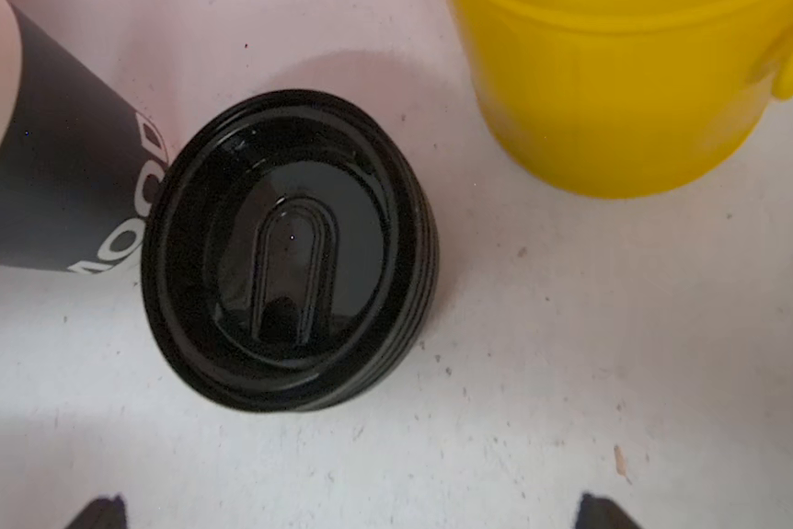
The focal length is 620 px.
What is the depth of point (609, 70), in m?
0.13
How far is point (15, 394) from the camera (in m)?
0.26
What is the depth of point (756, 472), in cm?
16.7
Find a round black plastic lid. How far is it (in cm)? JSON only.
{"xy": [289, 264], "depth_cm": 19.9}
